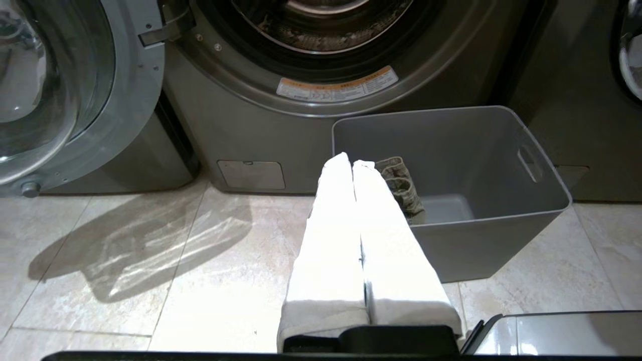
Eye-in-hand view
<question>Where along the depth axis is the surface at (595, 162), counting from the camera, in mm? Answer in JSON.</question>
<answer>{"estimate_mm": 723}</answer>
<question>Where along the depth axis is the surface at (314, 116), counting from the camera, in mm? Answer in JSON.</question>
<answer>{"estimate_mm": 680}</answer>
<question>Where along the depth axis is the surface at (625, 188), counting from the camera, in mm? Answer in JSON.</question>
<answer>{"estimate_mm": 782}</answer>
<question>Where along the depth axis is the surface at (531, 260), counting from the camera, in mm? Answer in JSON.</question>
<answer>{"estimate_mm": 768}</answer>
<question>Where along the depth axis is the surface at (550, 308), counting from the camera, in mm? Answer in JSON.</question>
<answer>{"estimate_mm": 699}</answer>
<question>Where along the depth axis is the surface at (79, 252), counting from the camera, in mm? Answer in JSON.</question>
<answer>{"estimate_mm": 835}</answer>
